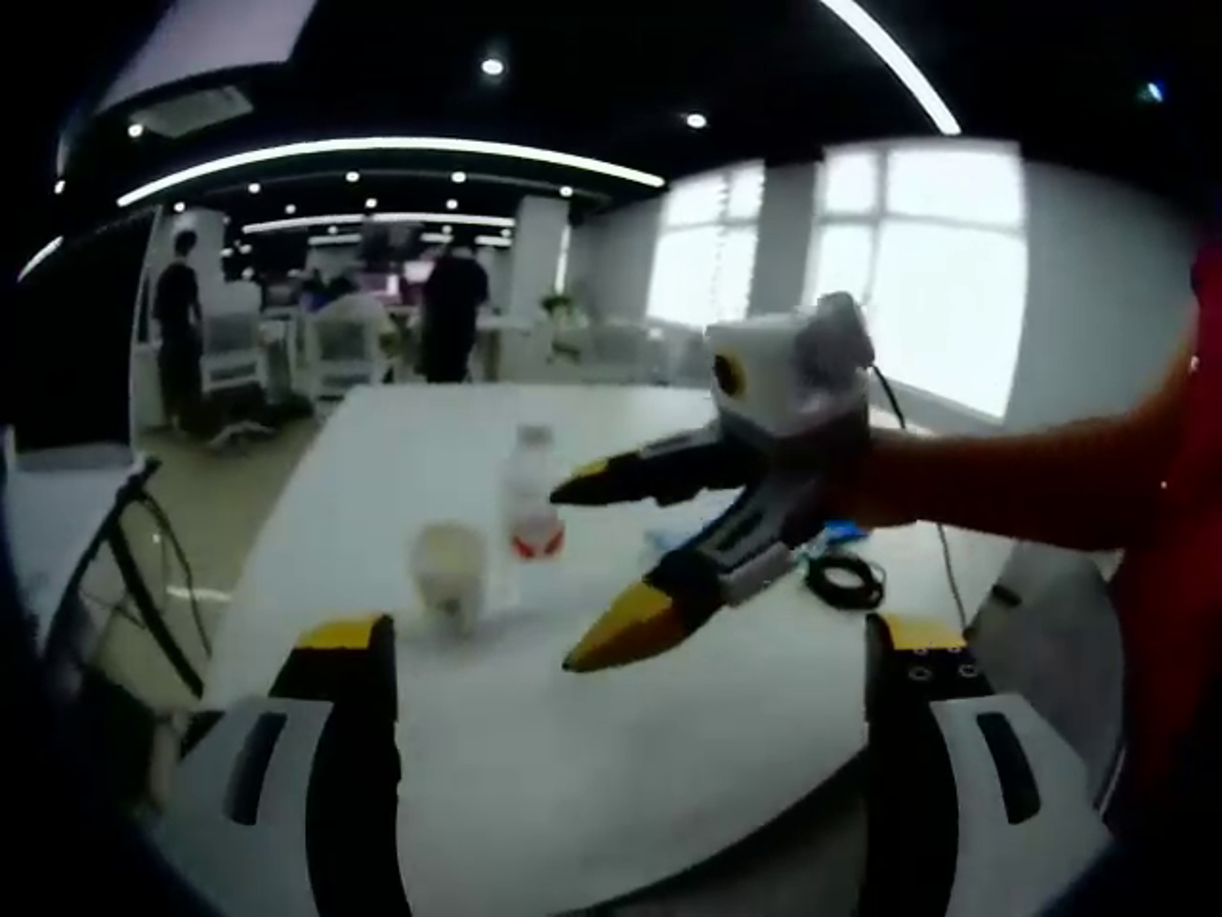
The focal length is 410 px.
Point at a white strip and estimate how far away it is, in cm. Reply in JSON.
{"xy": [384, 144], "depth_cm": 268.5}
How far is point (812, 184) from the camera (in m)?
2.573
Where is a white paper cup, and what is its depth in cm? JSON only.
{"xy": [451, 549], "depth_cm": 29.0}
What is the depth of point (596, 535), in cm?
49.2
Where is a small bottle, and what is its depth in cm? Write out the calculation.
Pixel: (531, 520)
Edge pixels: (503, 515), (558, 514)
Size in the image = √((558 − 503)² + (515 − 514)²) = 55 px
Physical size ≈ 4.5 cm
Depth = focal length × physical size ÷ size in the image = 410 × 4.5 ÷ 55 = 33.5 cm
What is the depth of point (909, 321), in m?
2.101
